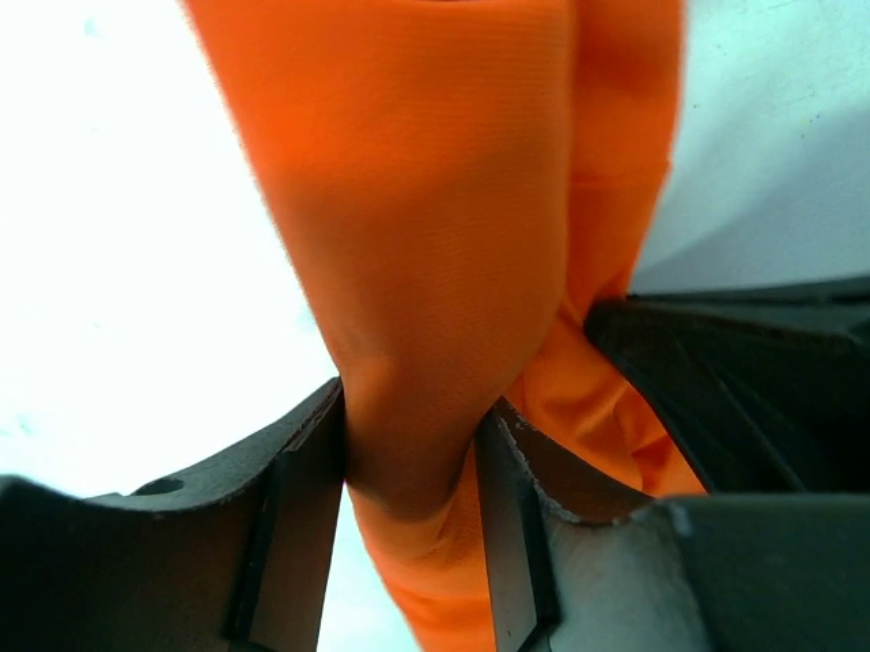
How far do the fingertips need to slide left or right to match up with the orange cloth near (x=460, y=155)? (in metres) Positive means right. +0.011
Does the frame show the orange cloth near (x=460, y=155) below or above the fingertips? above
